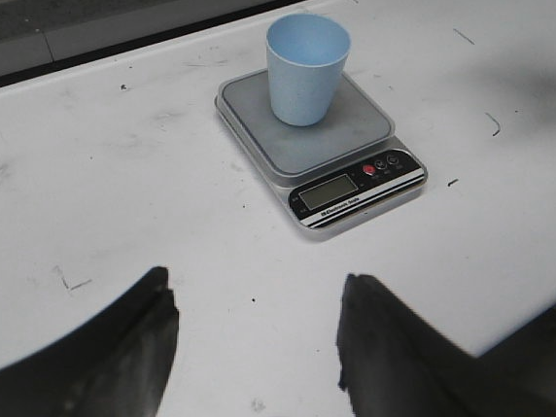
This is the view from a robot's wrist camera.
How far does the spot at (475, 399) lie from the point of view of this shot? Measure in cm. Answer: 7.0
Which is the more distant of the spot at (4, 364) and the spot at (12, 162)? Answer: spot at (12, 162)
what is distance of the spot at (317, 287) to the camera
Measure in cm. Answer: 40.8
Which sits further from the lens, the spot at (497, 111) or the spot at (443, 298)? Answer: spot at (497, 111)
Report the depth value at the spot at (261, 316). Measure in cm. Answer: 38.9
